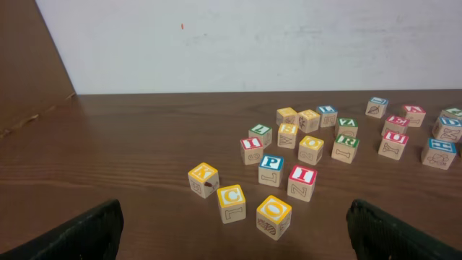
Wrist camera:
Ignoring sideways offset, the cube at (275, 209) is ahead of the fingertips along the gripper's axis by five inches.
The lateral move that lines the hand up with the cube at (275, 209) is two inches right.
